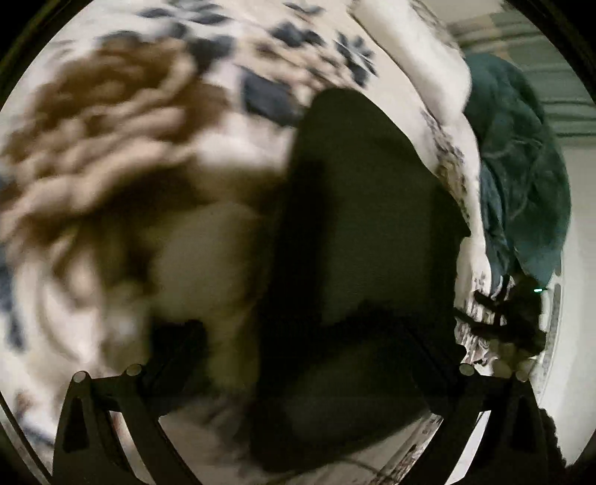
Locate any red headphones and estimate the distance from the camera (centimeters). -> Not in the image.
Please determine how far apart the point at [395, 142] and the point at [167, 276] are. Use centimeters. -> 21.1 centimetres.
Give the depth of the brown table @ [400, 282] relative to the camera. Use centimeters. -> Not in the image.
